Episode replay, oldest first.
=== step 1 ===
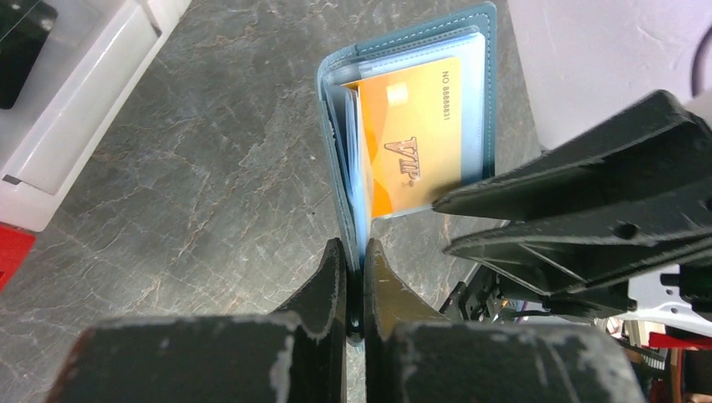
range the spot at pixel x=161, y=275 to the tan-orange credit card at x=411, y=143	0.158 metres.
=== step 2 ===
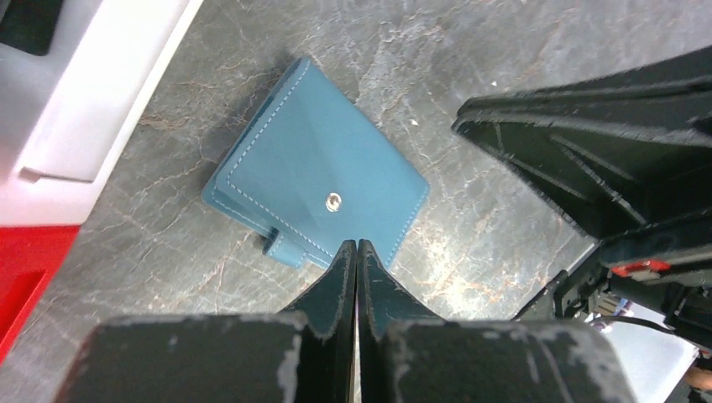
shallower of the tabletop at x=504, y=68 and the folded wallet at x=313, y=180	The folded wallet.
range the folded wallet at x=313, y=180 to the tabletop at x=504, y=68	0.167 metres.
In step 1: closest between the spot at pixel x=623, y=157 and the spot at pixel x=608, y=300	The spot at pixel x=623, y=157.
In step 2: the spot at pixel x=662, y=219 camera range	0.128 metres.
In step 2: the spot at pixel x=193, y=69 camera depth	0.152 metres.
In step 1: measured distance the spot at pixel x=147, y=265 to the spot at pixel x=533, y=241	0.204 metres.
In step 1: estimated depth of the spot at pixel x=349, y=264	0.114 metres.
